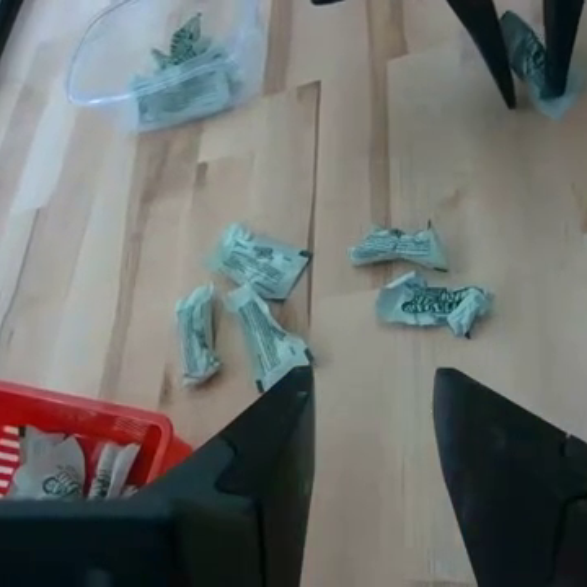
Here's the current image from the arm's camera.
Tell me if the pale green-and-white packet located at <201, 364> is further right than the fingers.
no
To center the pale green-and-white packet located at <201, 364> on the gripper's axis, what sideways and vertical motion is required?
left by 7.6 cm, then down by 6.9 cm
